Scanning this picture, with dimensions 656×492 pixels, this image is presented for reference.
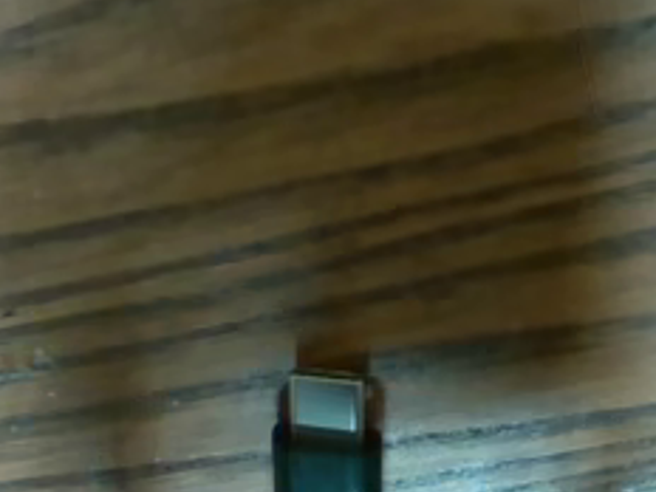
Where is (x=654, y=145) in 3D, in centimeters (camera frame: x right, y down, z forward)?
(3.4, -1.0, 9.4)

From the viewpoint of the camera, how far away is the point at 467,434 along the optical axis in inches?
4.18

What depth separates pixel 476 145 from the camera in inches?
3.78

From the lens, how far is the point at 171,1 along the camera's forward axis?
3.74 inches

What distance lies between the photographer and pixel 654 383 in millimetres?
102

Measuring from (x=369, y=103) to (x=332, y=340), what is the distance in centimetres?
2.7

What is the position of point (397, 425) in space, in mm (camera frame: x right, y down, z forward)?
(8, 21, 107)

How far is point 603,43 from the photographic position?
0.09 meters

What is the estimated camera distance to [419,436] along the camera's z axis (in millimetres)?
107

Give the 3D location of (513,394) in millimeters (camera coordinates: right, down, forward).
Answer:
(21, 17, 104)

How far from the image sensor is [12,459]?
0.372 feet

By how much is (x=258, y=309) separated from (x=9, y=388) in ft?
0.10

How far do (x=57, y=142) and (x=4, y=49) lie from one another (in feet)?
0.04

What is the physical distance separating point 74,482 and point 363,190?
5.1 cm

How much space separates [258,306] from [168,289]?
0.034 feet

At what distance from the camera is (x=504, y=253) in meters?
0.10

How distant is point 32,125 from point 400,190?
0.131 ft

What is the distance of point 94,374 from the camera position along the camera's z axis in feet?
0.36
